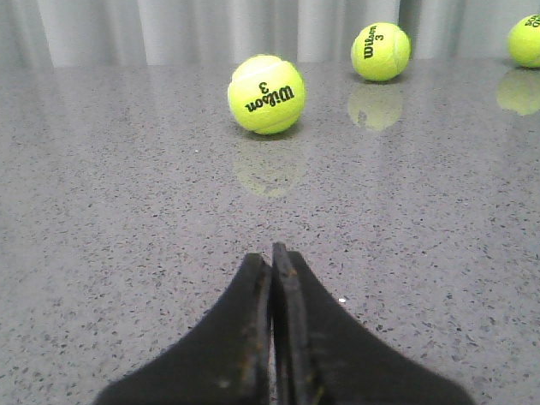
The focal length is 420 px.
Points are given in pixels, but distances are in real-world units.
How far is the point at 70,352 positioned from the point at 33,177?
187mm

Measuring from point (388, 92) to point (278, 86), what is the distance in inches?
7.48

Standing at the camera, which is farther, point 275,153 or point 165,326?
point 275,153

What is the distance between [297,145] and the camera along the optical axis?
0.355 m

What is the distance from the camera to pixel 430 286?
0.675 ft

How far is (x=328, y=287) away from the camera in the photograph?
206mm

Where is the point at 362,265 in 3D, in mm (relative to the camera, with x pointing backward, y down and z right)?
(-219, 33, 48)

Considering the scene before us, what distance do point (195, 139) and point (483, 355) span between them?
0.281 m

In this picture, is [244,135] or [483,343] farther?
[244,135]

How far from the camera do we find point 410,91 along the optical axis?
0.474 meters

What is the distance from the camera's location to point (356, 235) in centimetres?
24.3

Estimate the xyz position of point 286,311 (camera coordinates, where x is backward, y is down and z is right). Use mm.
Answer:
(-91, 23, 3)

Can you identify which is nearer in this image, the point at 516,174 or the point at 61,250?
the point at 61,250

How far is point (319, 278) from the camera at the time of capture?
0.212 meters

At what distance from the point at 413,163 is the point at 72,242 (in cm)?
24.2

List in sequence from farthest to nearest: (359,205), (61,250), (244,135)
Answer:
(244,135), (359,205), (61,250)

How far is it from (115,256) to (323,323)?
0.588ft

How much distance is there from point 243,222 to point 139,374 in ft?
0.637

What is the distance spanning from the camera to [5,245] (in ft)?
0.808

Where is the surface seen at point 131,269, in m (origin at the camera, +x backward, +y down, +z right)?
(-0.224, 0.035, -0.073)

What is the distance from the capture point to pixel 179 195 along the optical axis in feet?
0.945

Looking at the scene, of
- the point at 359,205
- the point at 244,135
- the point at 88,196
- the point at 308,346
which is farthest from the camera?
the point at 244,135

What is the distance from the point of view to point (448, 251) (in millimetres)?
228
